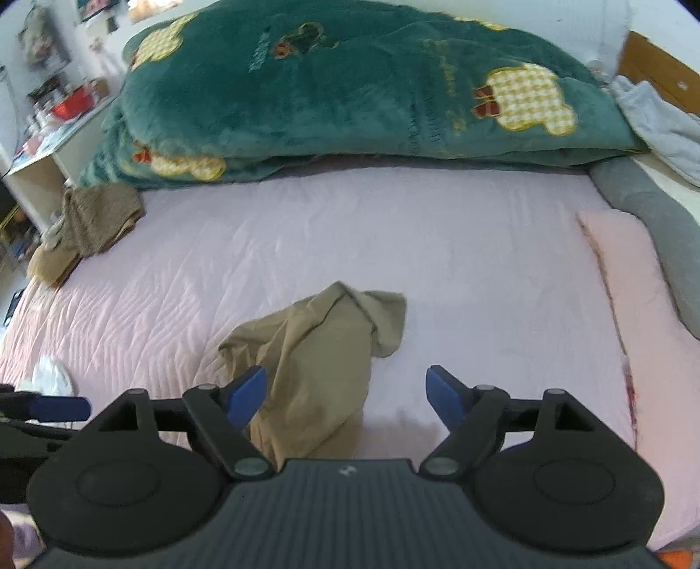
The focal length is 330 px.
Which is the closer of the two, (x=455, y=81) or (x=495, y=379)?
(x=495, y=379)

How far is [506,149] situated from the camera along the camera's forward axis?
0.624 metres

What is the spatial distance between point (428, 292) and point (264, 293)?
0.908 ft

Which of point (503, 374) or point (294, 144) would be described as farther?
point (294, 144)

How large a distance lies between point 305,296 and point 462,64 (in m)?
0.608

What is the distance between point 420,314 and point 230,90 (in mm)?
596

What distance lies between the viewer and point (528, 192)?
2.134 feet

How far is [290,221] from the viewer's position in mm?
654

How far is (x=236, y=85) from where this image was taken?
1.840ft

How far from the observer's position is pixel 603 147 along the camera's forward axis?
579 millimetres

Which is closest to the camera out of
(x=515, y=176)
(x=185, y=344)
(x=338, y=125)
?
(x=185, y=344)

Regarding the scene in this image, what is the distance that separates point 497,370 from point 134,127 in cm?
92.9

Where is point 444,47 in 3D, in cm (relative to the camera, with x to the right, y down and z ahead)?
(22.4, -57.4, 56.0)

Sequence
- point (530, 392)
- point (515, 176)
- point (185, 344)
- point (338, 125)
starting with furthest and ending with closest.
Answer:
1. point (515, 176)
2. point (338, 125)
3. point (185, 344)
4. point (530, 392)

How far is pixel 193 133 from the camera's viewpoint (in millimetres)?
574

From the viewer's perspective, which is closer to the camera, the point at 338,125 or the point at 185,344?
the point at 185,344

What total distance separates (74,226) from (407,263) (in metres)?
0.786

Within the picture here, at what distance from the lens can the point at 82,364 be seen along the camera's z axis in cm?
48.5

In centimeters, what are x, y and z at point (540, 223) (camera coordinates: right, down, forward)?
(41.1, -15.5, 59.1)

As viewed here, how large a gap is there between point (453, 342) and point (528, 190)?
0.464m

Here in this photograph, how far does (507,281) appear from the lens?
515 millimetres

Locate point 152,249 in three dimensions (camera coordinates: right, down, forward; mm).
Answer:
(-457, -110, 657)

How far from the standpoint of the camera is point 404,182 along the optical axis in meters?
0.698
